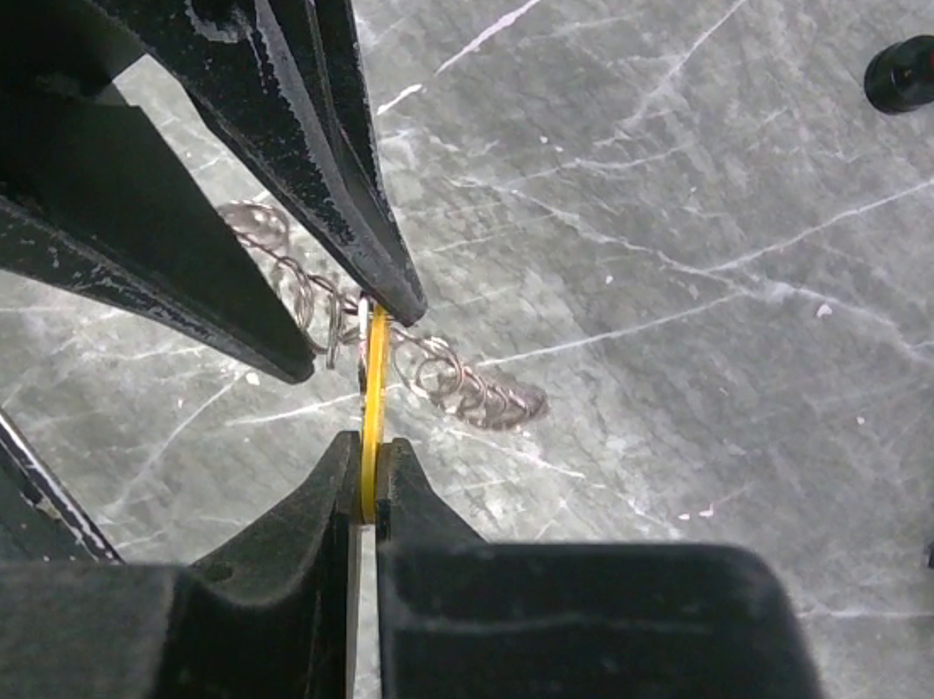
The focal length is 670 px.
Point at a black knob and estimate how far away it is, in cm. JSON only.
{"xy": [904, 73], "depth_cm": 38.4}
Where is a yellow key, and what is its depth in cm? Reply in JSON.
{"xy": [376, 369], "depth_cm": 13.6}
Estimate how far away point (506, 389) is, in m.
0.414
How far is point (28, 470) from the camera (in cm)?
40.4
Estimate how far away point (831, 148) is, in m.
0.409
